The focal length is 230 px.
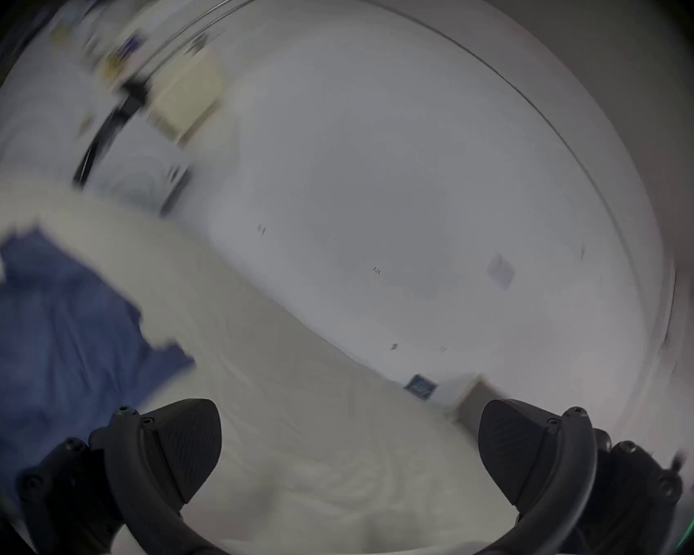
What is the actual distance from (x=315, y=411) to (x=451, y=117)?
1.819m

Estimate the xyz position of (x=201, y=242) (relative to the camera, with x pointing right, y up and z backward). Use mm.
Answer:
(-851, 213, -1198)

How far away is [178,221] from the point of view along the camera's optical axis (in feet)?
3.920

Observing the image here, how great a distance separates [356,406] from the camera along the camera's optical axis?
0.642m

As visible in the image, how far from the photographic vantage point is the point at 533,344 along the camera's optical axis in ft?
4.171

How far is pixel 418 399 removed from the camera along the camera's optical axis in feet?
3.729

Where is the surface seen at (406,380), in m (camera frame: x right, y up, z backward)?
(0.342, -0.597, -1.236)

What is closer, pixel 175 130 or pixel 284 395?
pixel 284 395

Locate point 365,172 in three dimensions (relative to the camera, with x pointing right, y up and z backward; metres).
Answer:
(0.107, 0.596, -1.244)

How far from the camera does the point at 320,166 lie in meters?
1.233

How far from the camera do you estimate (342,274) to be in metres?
1.231

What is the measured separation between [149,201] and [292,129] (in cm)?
92.5

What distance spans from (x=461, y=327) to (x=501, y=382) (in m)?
0.560

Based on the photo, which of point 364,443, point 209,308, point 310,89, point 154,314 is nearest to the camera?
point 154,314

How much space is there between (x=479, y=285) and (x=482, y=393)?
2.114 ft

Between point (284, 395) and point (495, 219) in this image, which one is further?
point (495, 219)

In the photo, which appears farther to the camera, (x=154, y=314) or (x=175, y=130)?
(x=175, y=130)

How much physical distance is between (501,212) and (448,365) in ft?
3.400

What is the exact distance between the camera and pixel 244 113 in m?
1.216

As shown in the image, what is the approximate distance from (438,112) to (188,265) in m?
1.706

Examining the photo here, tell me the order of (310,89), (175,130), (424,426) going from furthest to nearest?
1. (310,89)
2. (175,130)
3. (424,426)

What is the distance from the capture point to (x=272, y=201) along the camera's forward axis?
1220mm

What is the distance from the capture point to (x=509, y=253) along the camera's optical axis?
1.274 meters
